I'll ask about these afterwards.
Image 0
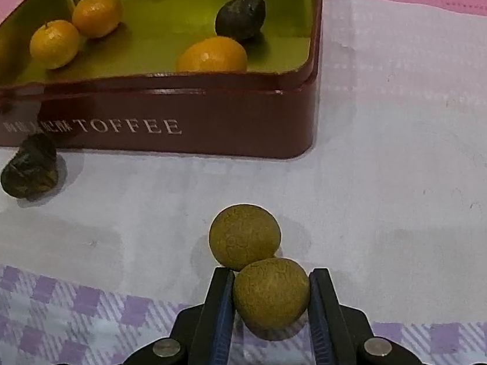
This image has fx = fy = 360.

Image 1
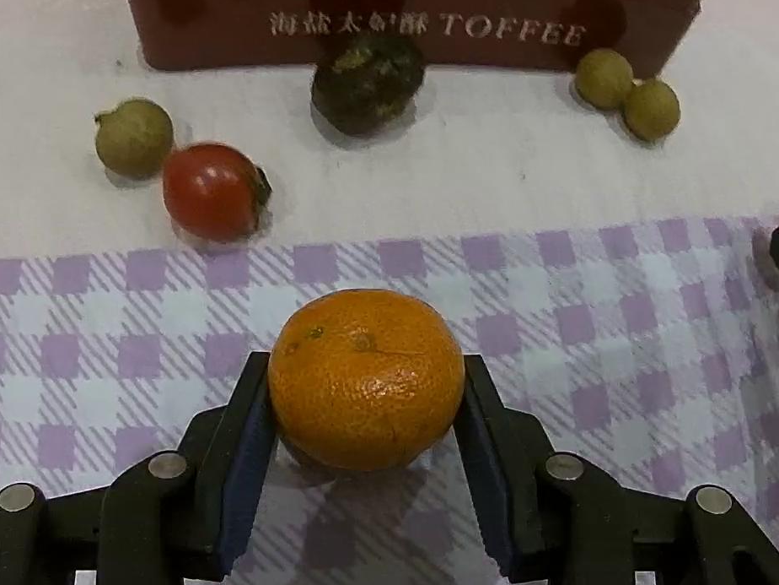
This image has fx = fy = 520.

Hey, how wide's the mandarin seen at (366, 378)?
around 1.6 in
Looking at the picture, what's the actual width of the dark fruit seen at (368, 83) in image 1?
around 1.5 in
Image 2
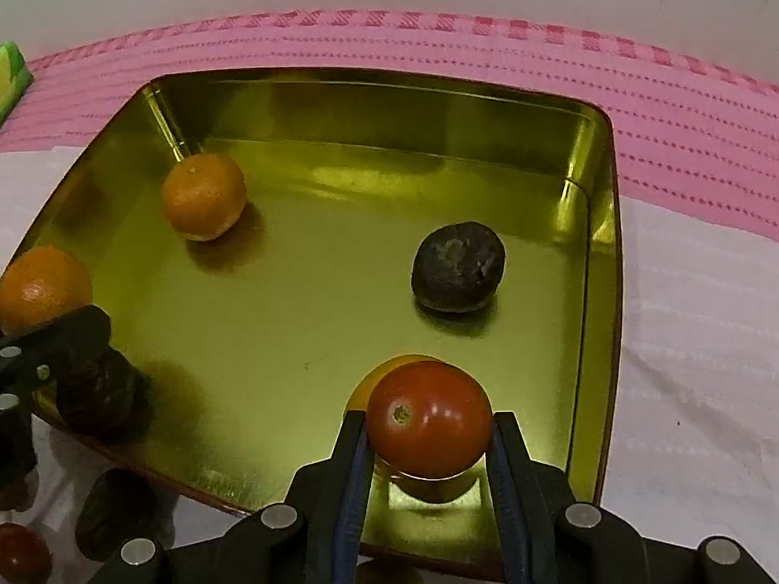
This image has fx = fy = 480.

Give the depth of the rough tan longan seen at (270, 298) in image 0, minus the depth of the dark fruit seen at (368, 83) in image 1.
-1.9 in
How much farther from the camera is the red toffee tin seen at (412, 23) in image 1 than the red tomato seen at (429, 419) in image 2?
3.0 in
